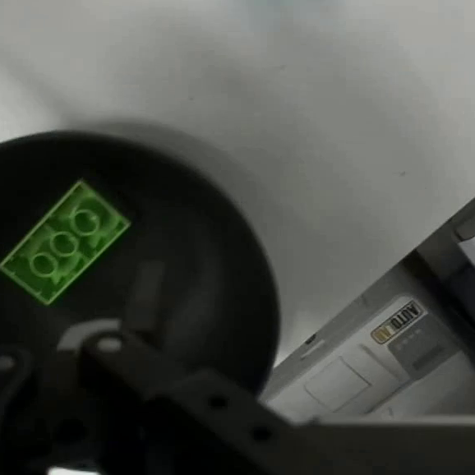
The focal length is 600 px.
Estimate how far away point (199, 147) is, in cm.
29.6
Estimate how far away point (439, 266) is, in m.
1.107
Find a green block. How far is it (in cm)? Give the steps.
Pixel: (66, 242)
Endpoints: (21, 288), (106, 200)
Span in the image = sqrt((106 - 21)^2 + (288 - 200)^2) = 122 px
Physical span: about 5.9 cm
Depth = focal length * physical span / span in the image = 600 * 5.9 / 122 = 29.0 cm
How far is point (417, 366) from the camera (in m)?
1.046
